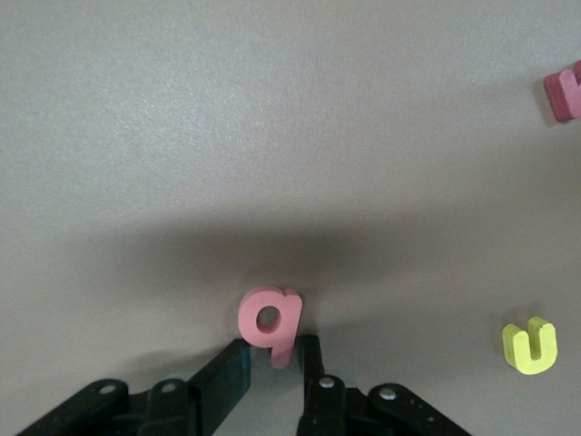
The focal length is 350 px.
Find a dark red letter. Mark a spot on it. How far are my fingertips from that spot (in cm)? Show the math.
Where the fingertips would meet: pixel (271, 355), depth ≈ 16.4 cm
Dark red letter: pixel (567, 90), depth ≈ 15.1 cm
Forward = object depth − fingertip depth = 15.1 − 16.4 = -1.3 cm
Right of the fingertips ≈ 12.9 cm
Down from the fingertips ≈ -11.9 cm
Distance = √(forward² + right² + down²) = √((-1.3)² + 12.9² + (-11.9)²) = 17.6 cm
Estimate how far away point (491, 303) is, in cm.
16.7
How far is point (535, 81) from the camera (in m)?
0.158
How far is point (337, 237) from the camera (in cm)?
15.2
